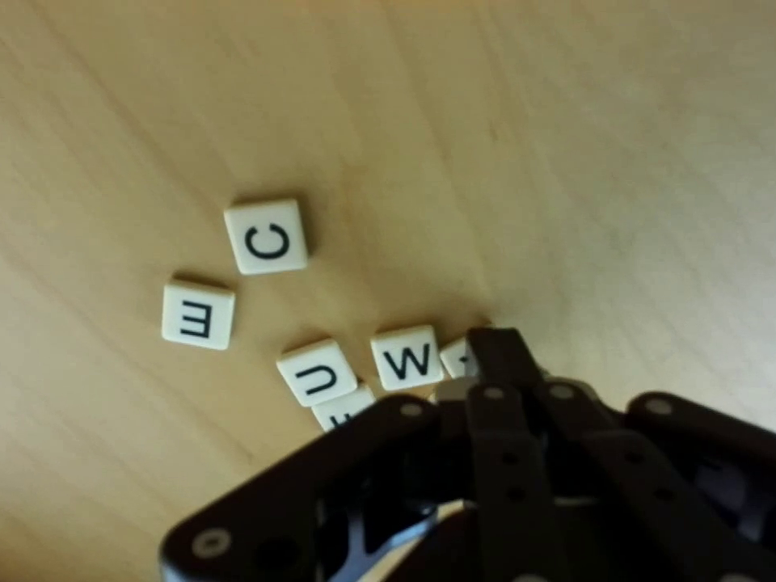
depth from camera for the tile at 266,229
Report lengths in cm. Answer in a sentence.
I'd say 15.1 cm.

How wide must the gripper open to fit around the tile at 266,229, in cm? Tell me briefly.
Just about 1.9 cm.

